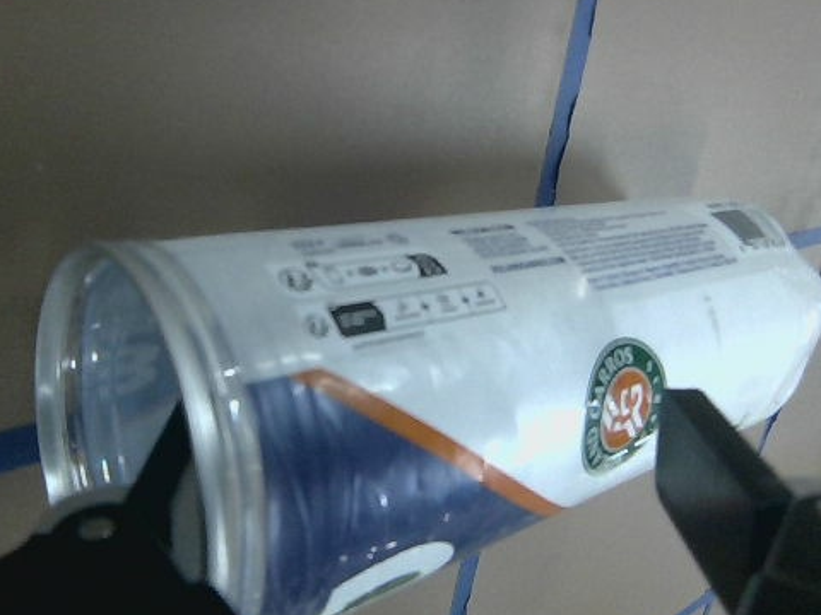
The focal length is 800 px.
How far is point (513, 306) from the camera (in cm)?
15.7
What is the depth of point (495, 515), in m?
0.149
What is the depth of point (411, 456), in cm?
13.2
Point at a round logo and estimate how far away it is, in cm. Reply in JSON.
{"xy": [626, 381], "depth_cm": 17.1}
